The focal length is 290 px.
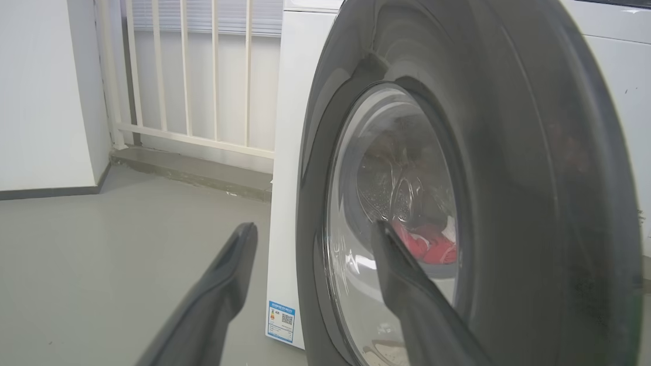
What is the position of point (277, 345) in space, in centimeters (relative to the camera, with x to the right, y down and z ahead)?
(-12.2, 41.8, 69.0)

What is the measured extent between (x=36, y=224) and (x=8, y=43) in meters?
0.785

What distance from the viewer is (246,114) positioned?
1444mm

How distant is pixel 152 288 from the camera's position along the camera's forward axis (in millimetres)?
819

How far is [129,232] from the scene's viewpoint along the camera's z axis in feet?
3.568

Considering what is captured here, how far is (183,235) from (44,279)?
0.441 m

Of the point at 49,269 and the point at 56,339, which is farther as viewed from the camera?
the point at 49,269

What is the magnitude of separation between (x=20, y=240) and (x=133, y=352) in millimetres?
794

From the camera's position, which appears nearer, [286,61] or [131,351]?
[286,61]

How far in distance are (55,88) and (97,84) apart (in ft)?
0.853

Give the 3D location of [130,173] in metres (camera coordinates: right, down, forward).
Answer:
(-1.200, -0.059, 1.693)

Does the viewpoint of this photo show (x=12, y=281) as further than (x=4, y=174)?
No

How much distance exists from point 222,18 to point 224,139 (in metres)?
0.578

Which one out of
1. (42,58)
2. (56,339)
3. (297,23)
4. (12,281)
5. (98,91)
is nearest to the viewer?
(297,23)

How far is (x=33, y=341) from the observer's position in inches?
23.27

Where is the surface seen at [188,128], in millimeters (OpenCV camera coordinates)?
(-752, -299, 1554)

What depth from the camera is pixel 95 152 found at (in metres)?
1.425

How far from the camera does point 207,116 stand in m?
1.525

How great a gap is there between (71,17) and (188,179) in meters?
0.880

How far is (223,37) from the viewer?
135.5 cm

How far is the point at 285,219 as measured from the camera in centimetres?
56.3

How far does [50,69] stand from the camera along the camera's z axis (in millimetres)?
1194

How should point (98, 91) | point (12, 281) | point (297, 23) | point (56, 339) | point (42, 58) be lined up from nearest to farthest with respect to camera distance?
point (297, 23) → point (56, 339) → point (12, 281) → point (42, 58) → point (98, 91)
